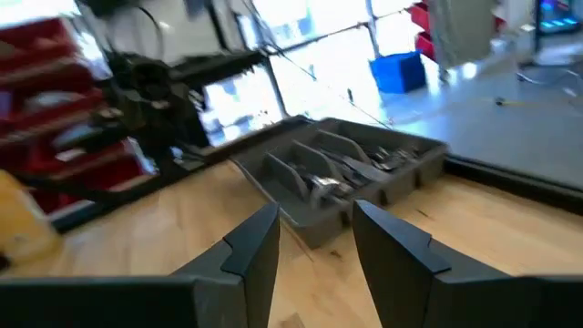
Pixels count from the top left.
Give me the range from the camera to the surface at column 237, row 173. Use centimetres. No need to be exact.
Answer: Its depth is about 65 centimetres.
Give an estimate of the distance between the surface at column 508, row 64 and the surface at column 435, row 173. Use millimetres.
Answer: Somewhere around 3794 millimetres.
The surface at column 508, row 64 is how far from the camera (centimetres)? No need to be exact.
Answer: Its depth is about 325 centimetres.
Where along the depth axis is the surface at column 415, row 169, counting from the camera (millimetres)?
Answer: It's 373 millimetres away.
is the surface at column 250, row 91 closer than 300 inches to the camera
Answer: Yes
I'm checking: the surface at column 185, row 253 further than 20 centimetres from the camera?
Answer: Yes
